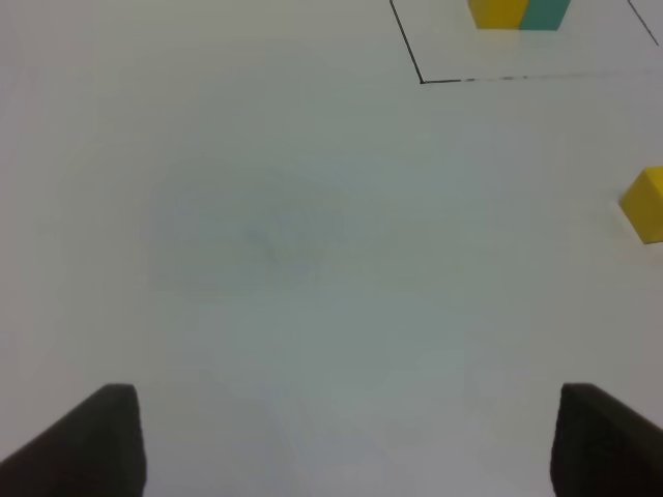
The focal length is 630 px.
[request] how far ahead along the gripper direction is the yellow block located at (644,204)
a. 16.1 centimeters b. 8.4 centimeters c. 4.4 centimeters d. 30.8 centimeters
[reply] d. 30.8 centimeters
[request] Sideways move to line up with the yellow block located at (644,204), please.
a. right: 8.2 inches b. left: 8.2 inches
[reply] a. right: 8.2 inches
